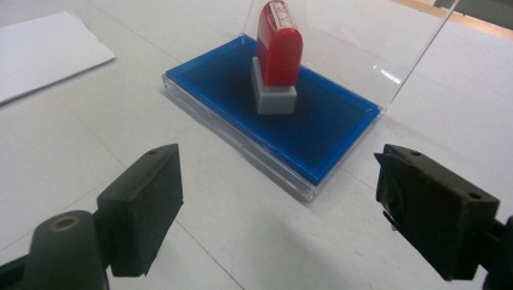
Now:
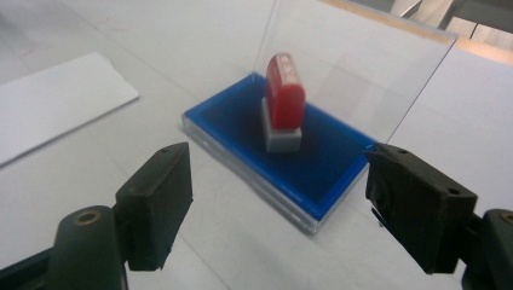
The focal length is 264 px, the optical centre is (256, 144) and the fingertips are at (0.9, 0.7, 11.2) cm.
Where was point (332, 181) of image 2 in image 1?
[329, 145]
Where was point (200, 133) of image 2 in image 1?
[183, 96]
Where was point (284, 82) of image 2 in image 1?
[279, 28]
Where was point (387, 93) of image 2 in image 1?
[384, 62]
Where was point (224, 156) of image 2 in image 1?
[210, 120]
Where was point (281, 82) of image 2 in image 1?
[275, 27]
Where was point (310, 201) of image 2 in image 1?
[306, 166]
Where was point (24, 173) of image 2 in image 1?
out of view
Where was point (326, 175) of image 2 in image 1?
[323, 139]
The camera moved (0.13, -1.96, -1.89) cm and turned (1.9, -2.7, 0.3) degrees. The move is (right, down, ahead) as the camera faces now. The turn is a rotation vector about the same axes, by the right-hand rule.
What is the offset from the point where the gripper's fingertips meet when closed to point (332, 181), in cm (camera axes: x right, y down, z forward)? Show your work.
Same point in image 1: (329, 145)
Lens distortion: small
Corrected for the turn = (329, 145) rotated by (-1.9, 2.7, -0.3) degrees = (343, 153)
Parallax in y = 153 − 181 = -28 px
Pixels from centre = 153 − 144 = 9 px
Depth = (focal length × move down − pixels from centre × move ahead) / parallax = (264 × (-1.96) − 9 × (-1.89)) / (-28) = (-517.44 − (-17.01)) / (-28) = -500.43 / (-28) = 17.9 cm
Right of the camera = (x − centre x) × depth / focal length = (332 − 256) × 17.9 / 264 = 5.2 cm
Down from the camera = (y − centre y) × depth / focal length = (181 − 144) × 17.9 / 264 = 2.5 cm
Offset = (right, down, depth) − fingertips = (5.2, 2.5, 17.9) − (0.9, 0.7, 11.2) = (4.3, 1.8, 6.7) cm
Between the fingers? no
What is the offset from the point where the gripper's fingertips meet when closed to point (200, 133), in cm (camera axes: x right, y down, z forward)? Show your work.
Same point in image 1: (183, 96)
Lens distortion: small
Corrected for the turn = (183, 96) rotated by (-1.9, 2.7, -0.3) degrees = (196, 106)
Parallax in y = 106 − 133 = -27 px
Pixels from centre = 106 − 144 = -38 px
Depth = (focal length × move down − pixels from centre × move ahead) / parallax = (264 × (-1.96) − (-38) × (-1.89)) / (-27) = (-517.44 − 71.82) / (-27) = -589.26 / (-27) = 21.8 cm
Right of the camera = (x − centre x) × depth / focal length = (200 − 256) × 21.8 / 264 = -4.6 cm
Down from the camera = (y − centre y) × depth / focal length = (133 − 144) × 21.8 / 264 = -0.9 cm
Offset = (right, down, depth) − fingertips = (-4.6, -0.9, 21.8) − (0.9, 0.7, 11.2) = (-5.5, -1.6, 10.6) cm
Between the fingers? no
